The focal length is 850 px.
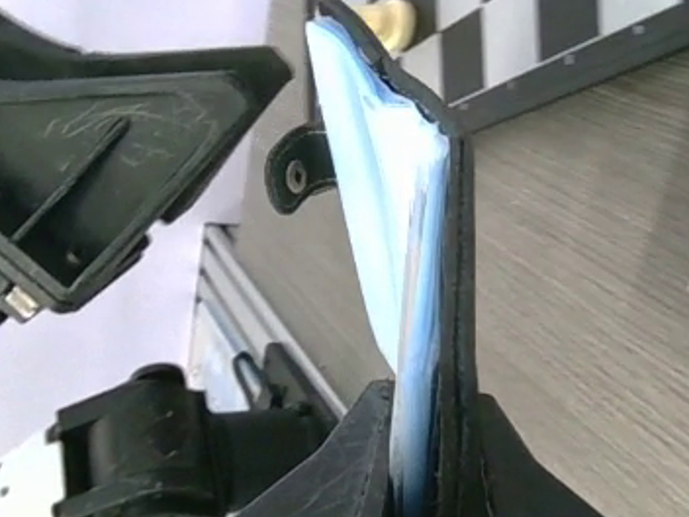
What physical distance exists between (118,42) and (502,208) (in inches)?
16.94

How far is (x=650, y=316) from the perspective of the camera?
28.7 cm

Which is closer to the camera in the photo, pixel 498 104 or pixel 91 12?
pixel 498 104

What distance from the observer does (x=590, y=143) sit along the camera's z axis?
32.1 centimetres

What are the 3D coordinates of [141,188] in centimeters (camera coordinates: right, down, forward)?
(-5.8, -2.0, 26.0)

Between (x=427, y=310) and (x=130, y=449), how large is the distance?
0.388 metres

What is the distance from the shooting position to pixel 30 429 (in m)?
0.797

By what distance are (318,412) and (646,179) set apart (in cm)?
30.6

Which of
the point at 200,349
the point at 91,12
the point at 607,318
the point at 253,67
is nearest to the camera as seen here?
the point at 253,67

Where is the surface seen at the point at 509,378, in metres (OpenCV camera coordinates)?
(0.073, 0.053, 0.362)

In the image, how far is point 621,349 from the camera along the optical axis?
0.984 feet

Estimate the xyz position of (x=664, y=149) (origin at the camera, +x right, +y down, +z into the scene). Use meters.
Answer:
(0.111, -0.038, 0.285)

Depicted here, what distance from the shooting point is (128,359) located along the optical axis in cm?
81.9

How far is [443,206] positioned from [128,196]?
16.4cm

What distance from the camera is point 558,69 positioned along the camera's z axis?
1.009ft

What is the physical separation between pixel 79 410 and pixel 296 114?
245 mm

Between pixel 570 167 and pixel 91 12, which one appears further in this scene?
pixel 91 12

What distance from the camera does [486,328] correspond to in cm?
38.0

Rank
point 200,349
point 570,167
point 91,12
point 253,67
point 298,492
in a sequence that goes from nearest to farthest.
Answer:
point 298,492, point 253,67, point 570,167, point 91,12, point 200,349

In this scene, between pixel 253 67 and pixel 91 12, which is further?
pixel 91 12

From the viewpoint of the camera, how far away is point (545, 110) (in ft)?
1.140

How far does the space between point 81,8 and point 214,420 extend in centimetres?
34.9

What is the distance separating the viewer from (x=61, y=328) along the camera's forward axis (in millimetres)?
784
